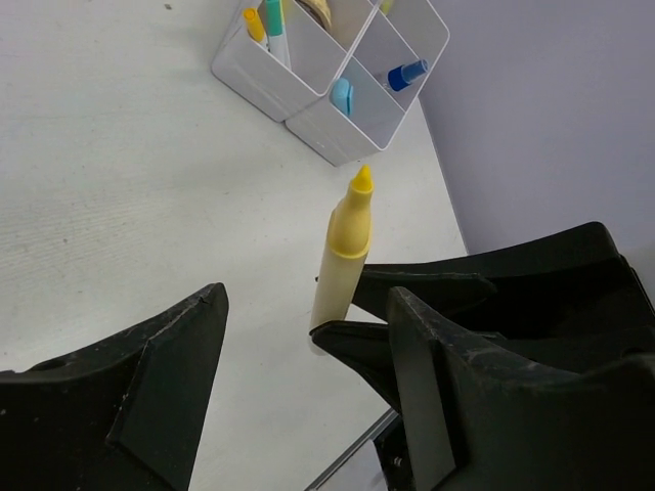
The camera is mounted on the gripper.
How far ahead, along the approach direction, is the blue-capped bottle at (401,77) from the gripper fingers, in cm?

32.4 centimeters.

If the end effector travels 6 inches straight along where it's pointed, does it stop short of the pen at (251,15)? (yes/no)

Yes.

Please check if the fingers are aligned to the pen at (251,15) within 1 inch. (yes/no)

No.

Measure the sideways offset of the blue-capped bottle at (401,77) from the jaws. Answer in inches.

Right 3.5 inches.

